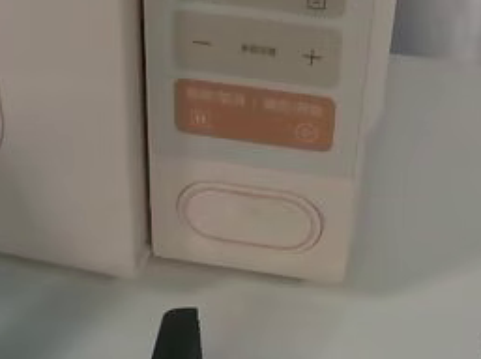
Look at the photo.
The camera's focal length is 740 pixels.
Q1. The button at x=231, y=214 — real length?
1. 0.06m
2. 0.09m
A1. 1

